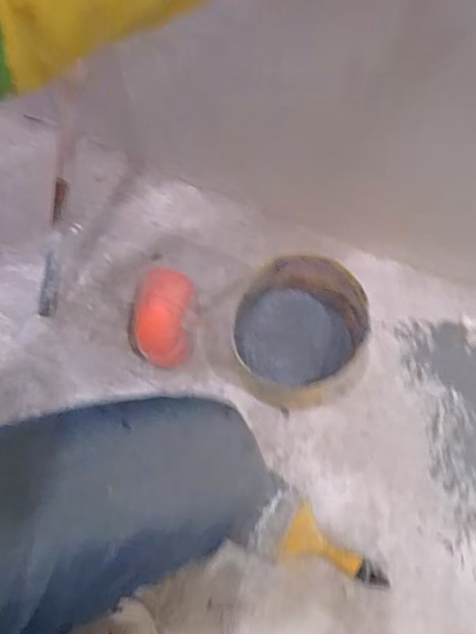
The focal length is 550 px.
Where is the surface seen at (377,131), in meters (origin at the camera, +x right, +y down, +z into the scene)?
(0.156, -0.204, 0.631)

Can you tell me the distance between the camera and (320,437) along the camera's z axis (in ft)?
2.487

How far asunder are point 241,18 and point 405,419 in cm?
53.5

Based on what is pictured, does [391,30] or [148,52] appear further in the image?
[148,52]

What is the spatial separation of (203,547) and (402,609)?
0.374 metres

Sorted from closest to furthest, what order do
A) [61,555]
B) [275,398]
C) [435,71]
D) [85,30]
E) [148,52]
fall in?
[85,30] → [61,555] → [435,71] → [148,52] → [275,398]

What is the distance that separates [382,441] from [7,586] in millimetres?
530

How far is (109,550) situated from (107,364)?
0.386 meters

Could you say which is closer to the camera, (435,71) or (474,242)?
(435,71)

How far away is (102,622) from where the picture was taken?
2.004 feet

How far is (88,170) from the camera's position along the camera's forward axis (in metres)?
0.857

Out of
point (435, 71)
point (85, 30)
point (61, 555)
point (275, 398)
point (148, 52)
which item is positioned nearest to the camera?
point (85, 30)

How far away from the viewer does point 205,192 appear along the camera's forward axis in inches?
33.47

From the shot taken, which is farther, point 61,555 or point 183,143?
point 183,143

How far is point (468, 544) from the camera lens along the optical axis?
0.715 meters

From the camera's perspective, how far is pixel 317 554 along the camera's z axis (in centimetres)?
68.2

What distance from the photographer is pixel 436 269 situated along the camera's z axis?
2.631 feet

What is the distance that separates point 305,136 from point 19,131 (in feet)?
1.557

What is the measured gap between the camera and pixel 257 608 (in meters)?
0.666

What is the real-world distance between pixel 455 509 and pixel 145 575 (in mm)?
476

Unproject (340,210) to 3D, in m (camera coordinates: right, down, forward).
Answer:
(0.143, -0.146, 0.780)

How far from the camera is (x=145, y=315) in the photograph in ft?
2.314

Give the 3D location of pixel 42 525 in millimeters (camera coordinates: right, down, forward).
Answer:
(-147, 157, 399)
